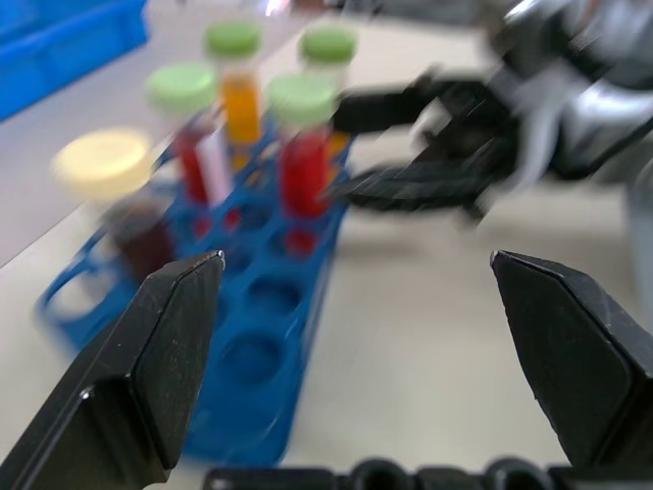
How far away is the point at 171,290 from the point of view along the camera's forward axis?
72mm

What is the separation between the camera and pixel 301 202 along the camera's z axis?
22.5 centimetres

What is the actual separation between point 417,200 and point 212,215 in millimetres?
121

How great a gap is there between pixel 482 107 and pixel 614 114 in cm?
6.7

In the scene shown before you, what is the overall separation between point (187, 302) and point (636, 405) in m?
0.077

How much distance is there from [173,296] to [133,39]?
60.2cm

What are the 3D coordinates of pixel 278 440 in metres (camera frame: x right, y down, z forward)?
(-0.023, 0.091, 0.186)

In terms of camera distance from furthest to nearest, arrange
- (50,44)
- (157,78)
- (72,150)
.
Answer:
(50,44) > (157,78) > (72,150)

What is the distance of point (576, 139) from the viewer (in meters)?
0.213

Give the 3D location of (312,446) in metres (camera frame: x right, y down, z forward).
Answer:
(-0.007, 0.097, 0.193)

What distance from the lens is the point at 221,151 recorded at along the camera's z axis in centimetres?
22.9

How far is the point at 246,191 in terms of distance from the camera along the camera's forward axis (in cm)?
25.6

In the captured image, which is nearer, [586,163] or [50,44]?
[586,163]

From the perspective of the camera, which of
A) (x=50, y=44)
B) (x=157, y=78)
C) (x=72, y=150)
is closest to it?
(x=72, y=150)

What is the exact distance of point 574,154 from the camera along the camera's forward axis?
0.714ft

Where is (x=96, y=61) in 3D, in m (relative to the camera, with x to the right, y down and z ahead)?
(-0.281, -0.225, 0.483)

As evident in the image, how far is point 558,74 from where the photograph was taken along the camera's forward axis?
0.622 feet

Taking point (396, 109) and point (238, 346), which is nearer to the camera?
point (238, 346)

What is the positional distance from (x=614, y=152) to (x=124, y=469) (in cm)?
26.2

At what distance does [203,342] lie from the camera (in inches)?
3.39

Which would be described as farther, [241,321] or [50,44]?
[50,44]

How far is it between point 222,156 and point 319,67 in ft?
0.258

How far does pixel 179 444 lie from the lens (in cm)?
7.2
